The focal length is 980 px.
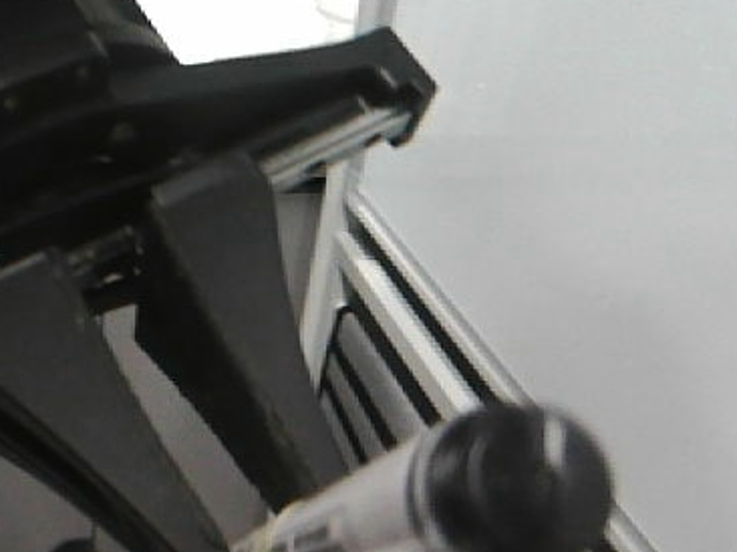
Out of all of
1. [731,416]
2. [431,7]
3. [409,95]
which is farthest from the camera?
[431,7]

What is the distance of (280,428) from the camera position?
0.520 ft

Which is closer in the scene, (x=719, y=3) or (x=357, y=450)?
(x=719, y=3)

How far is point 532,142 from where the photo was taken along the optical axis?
1.838 feet

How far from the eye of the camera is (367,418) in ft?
2.552

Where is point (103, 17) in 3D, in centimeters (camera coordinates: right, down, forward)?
(-4.4, -4.3, 16.3)

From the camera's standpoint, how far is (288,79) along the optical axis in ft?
0.604

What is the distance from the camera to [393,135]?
208 millimetres

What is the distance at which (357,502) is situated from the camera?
100mm

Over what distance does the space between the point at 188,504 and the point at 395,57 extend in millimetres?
101

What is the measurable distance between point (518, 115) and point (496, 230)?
0.224 feet

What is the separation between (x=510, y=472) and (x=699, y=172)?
0.394m

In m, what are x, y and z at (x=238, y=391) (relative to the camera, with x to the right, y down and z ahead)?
(-0.022, 0.019, 0.162)

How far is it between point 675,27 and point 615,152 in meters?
0.064

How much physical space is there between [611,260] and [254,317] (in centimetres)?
36.3

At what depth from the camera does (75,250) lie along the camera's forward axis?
169 millimetres

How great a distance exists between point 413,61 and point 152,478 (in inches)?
4.05

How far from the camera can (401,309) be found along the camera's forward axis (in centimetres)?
72.9

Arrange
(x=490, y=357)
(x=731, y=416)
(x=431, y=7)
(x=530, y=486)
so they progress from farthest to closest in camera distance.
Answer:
(x=431, y=7) → (x=490, y=357) → (x=731, y=416) → (x=530, y=486)

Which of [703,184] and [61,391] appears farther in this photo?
[703,184]

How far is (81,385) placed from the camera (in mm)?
149

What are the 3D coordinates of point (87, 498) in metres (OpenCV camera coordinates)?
(-0.046, 0.037, 0.158)

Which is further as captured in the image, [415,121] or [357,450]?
[357,450]
